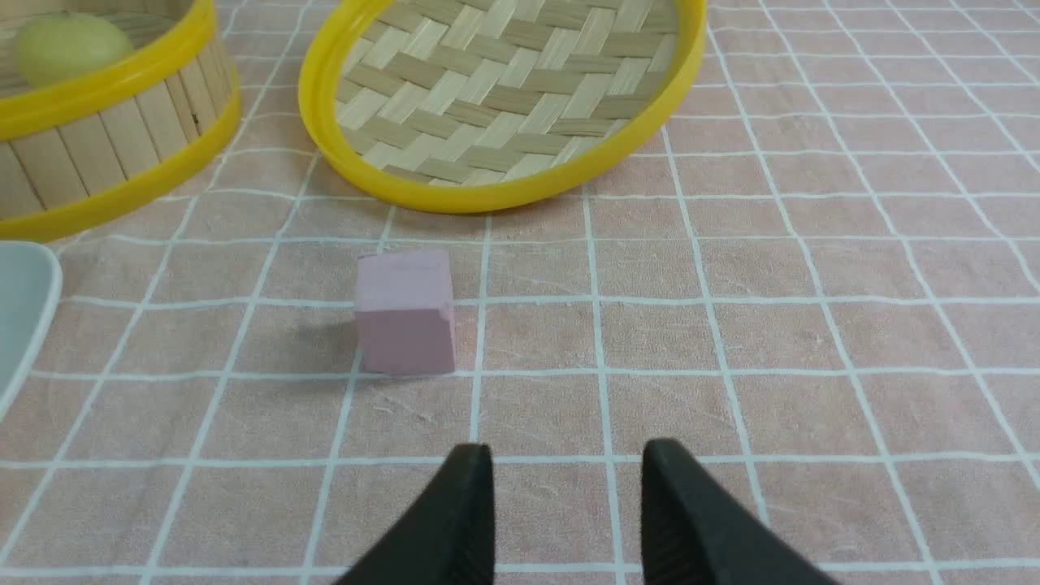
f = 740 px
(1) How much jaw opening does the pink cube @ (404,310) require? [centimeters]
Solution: 3.5
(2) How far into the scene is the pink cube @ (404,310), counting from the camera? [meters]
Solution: 0.265
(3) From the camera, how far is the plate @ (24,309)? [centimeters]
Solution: 29.7
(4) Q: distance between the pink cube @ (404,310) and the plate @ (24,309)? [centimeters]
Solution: 16.1
